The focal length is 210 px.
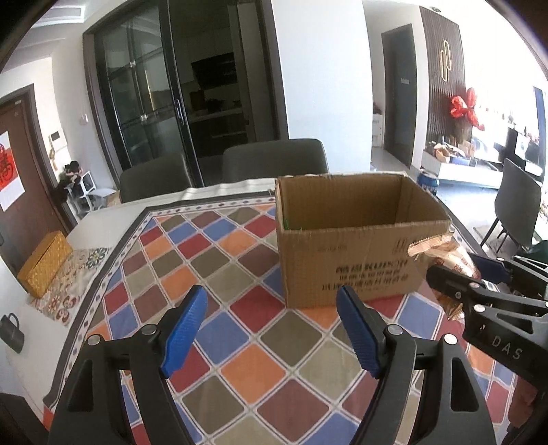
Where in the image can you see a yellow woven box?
(45, 264)

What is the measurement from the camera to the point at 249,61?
43.14 inches

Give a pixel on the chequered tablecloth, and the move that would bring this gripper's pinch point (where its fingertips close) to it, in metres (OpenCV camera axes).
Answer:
(212,260), offset (-0.116, 0.021, 0.276)

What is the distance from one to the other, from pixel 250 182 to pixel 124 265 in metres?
0.454

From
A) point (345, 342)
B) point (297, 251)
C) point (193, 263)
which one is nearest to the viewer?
point (297, 251)

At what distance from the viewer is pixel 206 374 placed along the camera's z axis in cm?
23.1

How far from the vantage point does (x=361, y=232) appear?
204 mm

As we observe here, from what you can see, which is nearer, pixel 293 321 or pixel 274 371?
pixel 274 371

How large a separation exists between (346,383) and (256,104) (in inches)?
62.45

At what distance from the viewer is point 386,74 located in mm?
2177

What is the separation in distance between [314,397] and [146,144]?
1.860 m

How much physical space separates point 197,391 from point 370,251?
286 millimetres

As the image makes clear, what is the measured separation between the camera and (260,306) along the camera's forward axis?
315mm

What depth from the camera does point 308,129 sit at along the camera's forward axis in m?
1.235

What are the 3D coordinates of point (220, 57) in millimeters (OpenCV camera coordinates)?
(-756, -2628, 2277)

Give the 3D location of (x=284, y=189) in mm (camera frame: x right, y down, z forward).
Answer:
(22, -69, 330)

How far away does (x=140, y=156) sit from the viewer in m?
1.461

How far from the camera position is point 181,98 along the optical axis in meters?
1.172

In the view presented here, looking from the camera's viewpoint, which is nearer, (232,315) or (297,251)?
(297,251)
